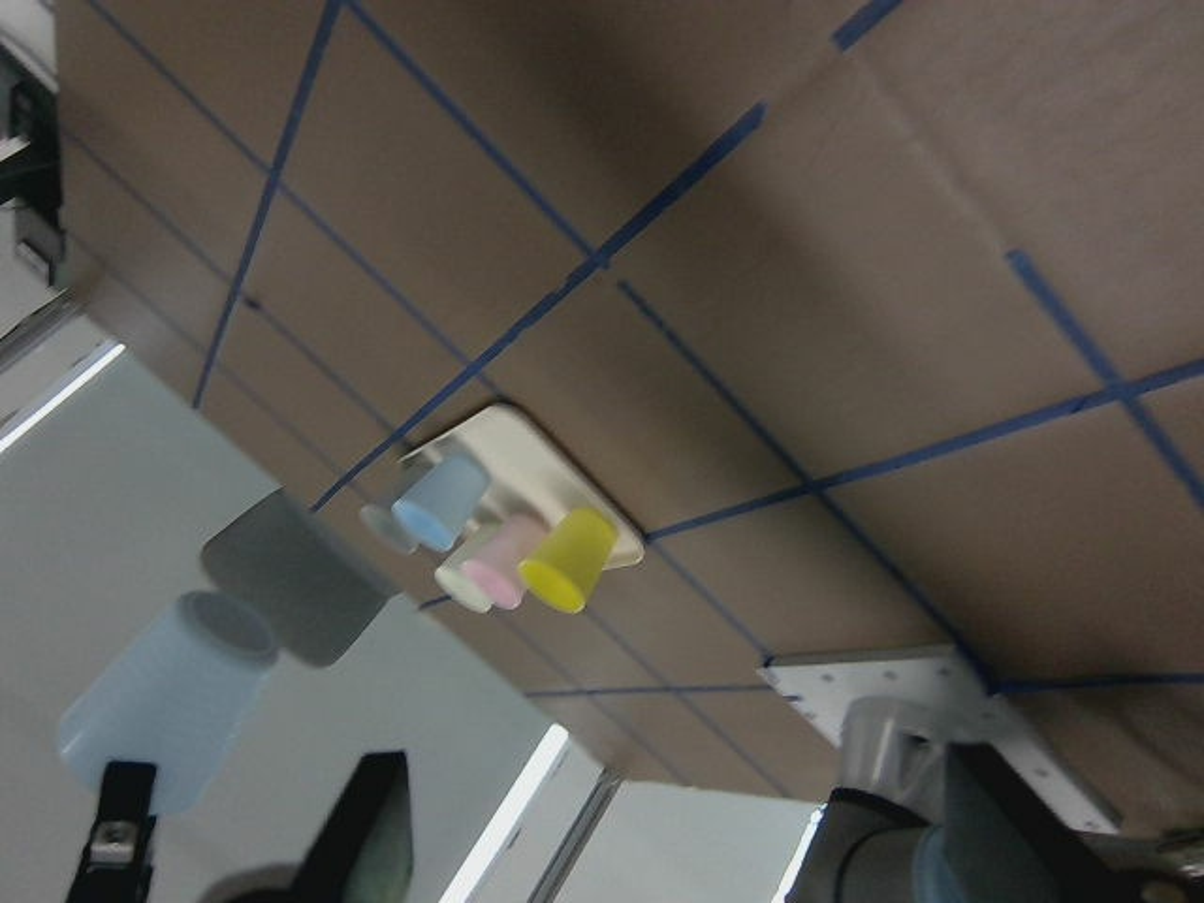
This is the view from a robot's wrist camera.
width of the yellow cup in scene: 63 mm
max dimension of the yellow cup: 107 mm
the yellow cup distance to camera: 842 mm
